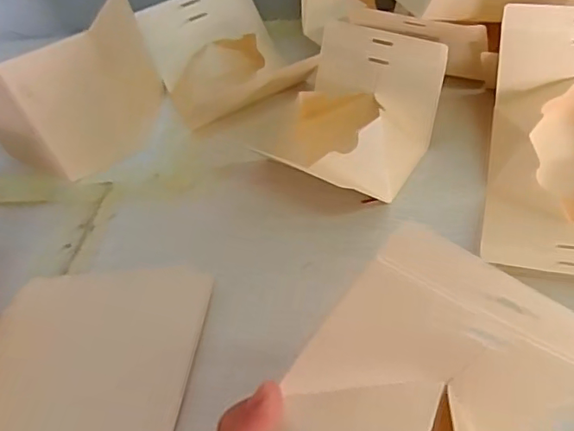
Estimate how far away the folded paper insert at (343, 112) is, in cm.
48.9
